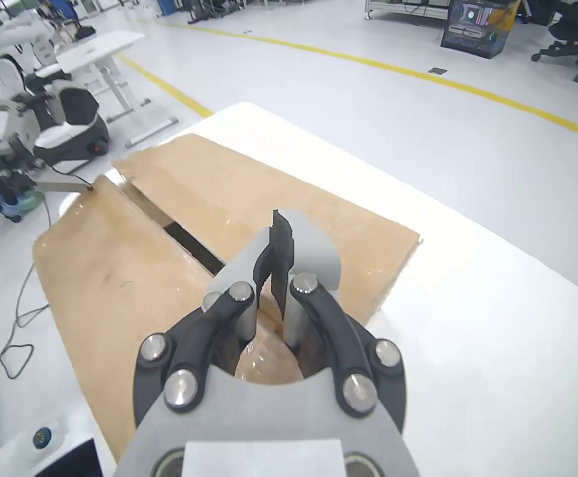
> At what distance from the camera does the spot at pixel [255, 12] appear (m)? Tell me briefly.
Close to 3.6 m.
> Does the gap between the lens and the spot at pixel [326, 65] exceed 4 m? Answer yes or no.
no
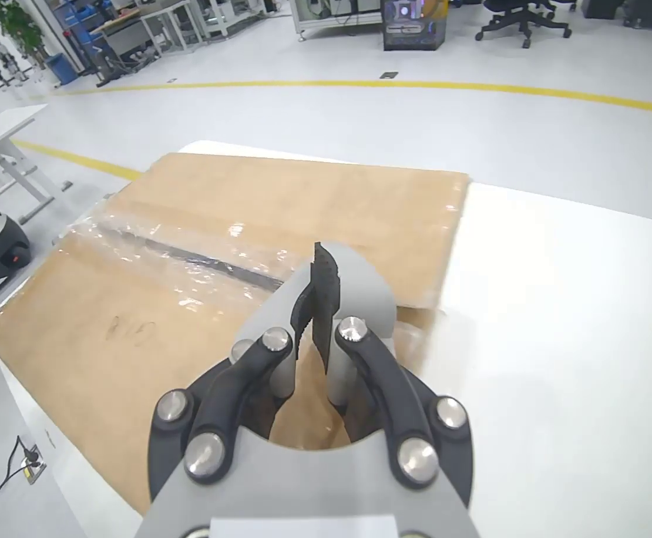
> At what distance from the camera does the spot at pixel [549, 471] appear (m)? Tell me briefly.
Close to 0.2 m.
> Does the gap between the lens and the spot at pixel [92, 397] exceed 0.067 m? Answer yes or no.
yes
